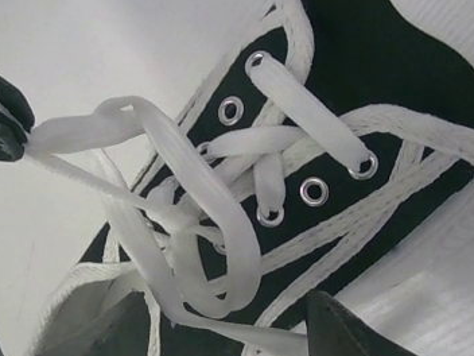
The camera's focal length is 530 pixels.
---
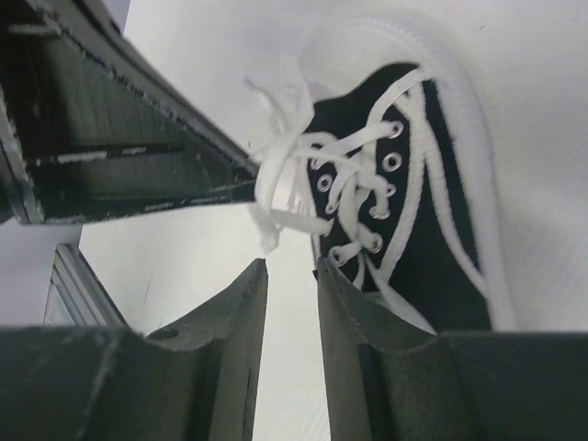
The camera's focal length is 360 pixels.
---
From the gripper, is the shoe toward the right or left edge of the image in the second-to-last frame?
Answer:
Right
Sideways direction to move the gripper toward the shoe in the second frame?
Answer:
Right
